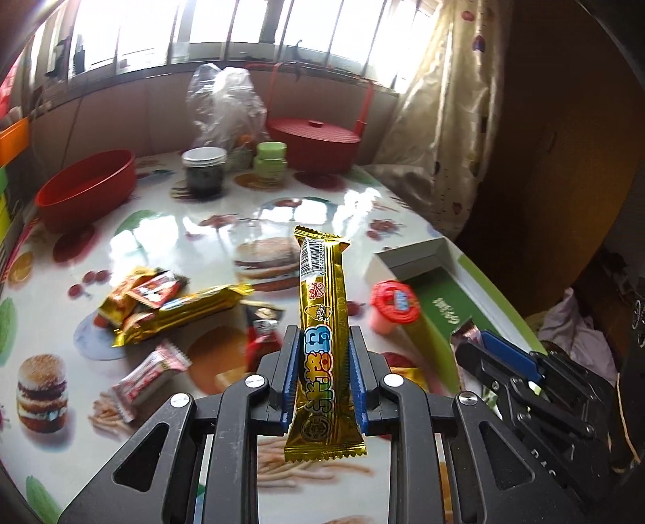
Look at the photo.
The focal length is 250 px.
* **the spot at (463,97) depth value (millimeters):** 528
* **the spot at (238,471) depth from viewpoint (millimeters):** 42
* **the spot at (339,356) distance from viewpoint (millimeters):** 107
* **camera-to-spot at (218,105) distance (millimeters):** 342
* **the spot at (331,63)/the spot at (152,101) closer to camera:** spot at (152,101)
